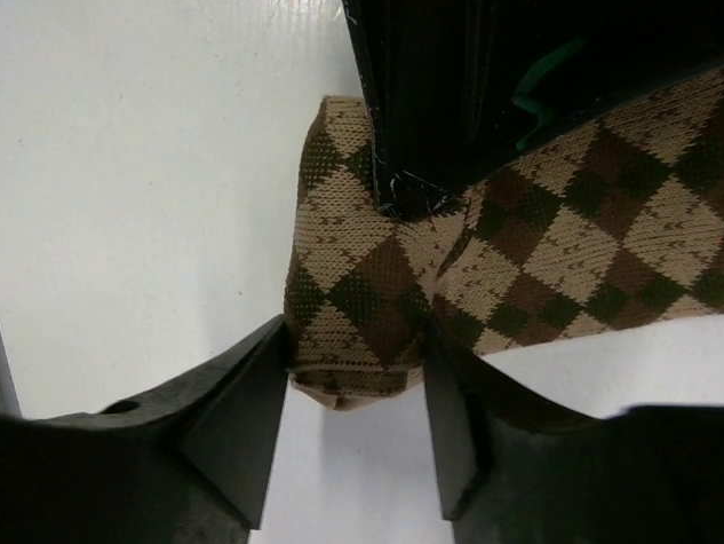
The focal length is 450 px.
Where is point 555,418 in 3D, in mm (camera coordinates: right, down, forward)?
(29, 22, 67)

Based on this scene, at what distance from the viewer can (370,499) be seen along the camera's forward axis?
202 mm

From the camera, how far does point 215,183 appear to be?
16.0 cm

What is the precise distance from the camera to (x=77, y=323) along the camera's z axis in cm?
19.0

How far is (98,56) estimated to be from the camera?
0.493 ft

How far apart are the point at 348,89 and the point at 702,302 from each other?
13.4cm

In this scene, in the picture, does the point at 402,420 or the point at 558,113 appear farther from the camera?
the point at 402,420

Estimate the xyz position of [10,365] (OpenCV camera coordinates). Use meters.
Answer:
(-0.158, 0.042, 0.204)

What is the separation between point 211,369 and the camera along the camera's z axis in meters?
0.10

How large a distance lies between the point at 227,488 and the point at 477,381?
52 millimetres

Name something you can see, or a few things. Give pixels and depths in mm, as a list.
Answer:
- socks (374, 285): 131 mm

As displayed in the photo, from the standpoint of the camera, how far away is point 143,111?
0.15 metres

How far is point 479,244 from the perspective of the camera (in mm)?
147

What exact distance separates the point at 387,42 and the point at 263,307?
0.11 m

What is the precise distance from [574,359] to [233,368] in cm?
12.6

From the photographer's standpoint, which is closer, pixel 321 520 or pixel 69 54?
pixel 69 54

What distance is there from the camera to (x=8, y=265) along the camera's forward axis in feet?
0.61

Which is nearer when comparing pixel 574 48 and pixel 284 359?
pixel 574 48
